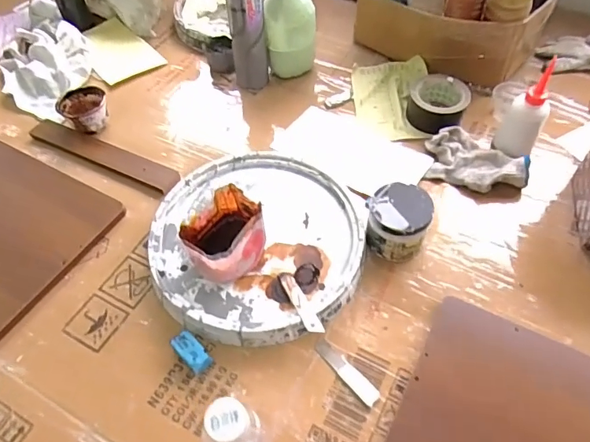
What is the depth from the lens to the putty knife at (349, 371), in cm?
54.5
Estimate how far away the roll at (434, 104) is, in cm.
77.6
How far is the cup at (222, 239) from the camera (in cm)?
59.5
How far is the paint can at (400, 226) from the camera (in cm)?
62.9
